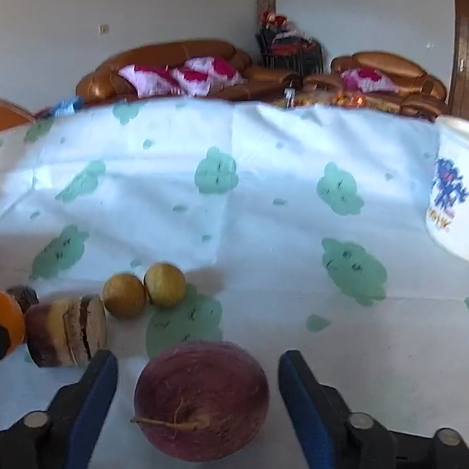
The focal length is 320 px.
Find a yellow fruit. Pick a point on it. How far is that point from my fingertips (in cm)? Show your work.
Where the fingertips would meet: at (198, 361), depth ~ 12.9 cm
Yellow fruit: at (123, 293), depth ~ 17.7 cm
Ahead = object depth - fingertip depth = 17.7 - 12.9 = 4.8 cm
Right of the fingertips ~ -4.1 cm
Down from the fingertips ~ -2.5 cm
Straight-line distance = sqrt(ahead**2 + right**2 + down**2) = sqrt(4.8**2 + (-4.1)**2 + (-2.5)**2) = 6.8 cm
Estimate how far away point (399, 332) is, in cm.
15.6
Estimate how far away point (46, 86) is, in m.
2.08
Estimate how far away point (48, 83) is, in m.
2.07
